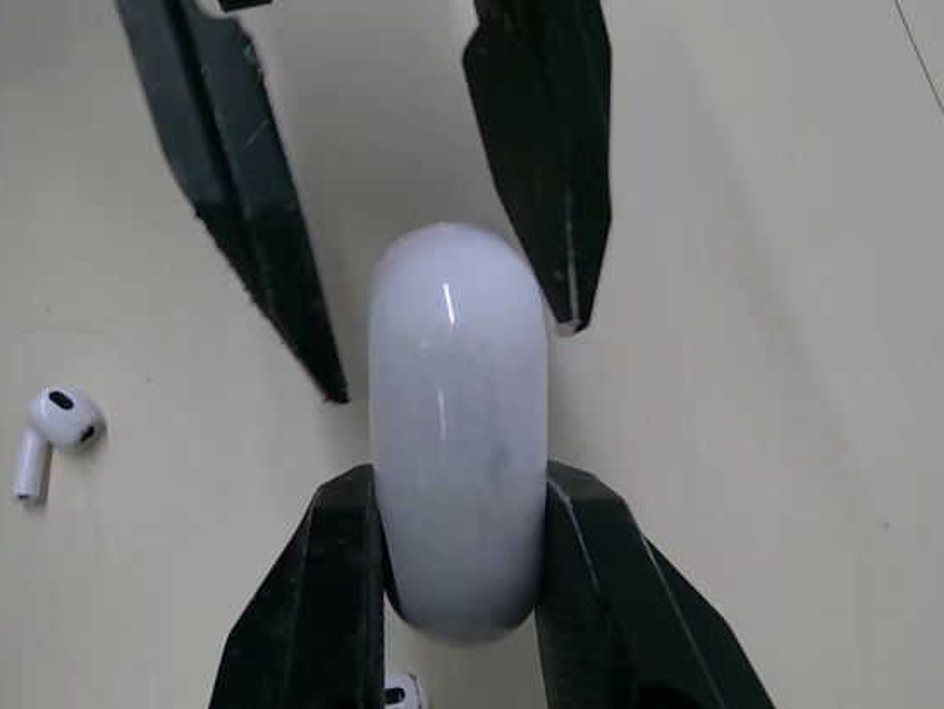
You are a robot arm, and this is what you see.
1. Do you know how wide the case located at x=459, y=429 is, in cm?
2.1 cm
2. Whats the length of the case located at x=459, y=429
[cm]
5.1 cm
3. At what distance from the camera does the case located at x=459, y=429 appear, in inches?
2.9 in
